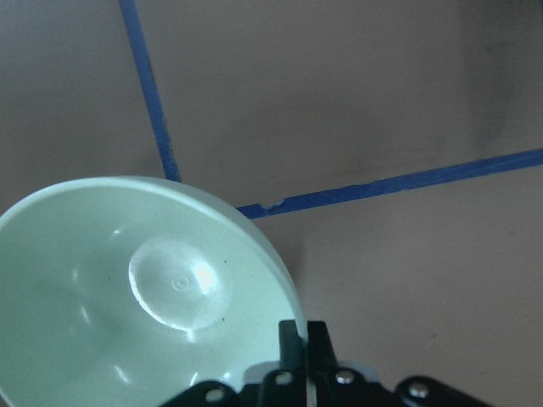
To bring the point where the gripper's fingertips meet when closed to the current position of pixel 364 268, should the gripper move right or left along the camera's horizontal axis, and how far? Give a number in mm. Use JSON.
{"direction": "right", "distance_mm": 49}

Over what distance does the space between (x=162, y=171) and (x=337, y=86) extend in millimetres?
127

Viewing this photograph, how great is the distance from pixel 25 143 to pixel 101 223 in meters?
0.146

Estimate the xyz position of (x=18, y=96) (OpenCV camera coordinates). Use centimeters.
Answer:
(-17.4, -7.3, 26.8)

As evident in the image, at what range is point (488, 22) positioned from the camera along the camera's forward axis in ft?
0.741

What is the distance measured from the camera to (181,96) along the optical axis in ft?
0.837

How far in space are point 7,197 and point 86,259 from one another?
0.481 ft

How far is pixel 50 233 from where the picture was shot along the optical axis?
164 millimetres

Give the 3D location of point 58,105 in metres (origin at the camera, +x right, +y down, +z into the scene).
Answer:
(-0.145, -0.066, 0.266)

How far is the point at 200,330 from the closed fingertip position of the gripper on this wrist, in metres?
0.069

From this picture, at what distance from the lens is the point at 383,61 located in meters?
0.236

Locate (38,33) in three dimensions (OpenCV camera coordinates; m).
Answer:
(-0.154, -0.112, 0.257)

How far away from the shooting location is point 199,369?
0.204 meters

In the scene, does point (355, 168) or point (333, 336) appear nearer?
point (355, 168)

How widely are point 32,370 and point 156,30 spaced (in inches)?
7.91

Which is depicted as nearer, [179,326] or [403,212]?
[179,326]

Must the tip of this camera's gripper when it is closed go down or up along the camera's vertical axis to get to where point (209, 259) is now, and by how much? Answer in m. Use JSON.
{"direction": "up", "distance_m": 0.030}

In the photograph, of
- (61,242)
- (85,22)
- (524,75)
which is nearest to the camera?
(61,242)

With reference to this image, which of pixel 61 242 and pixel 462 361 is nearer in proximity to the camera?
pixel 61 242

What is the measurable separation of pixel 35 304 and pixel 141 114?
0.136 meters

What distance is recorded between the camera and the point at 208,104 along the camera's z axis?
25.4 centimetres

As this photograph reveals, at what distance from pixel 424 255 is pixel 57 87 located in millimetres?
268

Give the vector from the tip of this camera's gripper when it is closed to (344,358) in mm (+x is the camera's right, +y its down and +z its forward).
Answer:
(38, 52, 120)

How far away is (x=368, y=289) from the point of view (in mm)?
267

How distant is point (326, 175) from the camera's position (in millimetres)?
254

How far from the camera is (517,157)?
0.239 meters

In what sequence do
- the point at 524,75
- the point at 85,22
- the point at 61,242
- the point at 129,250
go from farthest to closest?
the point at 85,22 → the point at 524,75 → the point at 129,250 → the point at 61,242
